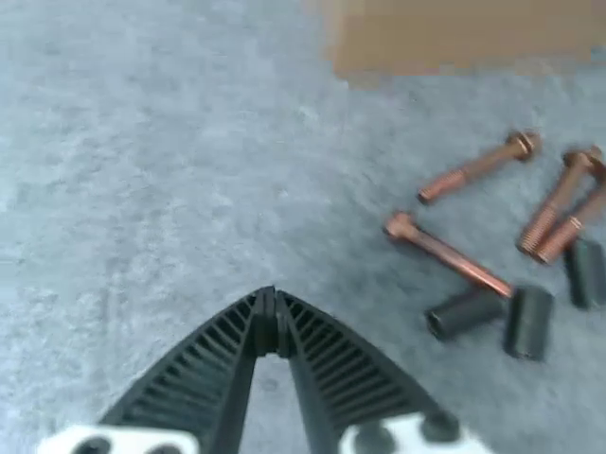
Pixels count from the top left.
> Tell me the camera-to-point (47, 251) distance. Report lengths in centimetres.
23.5 centimeters
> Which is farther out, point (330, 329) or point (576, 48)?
Point (576, 48)
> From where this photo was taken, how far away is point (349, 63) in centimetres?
25.6 centimeters
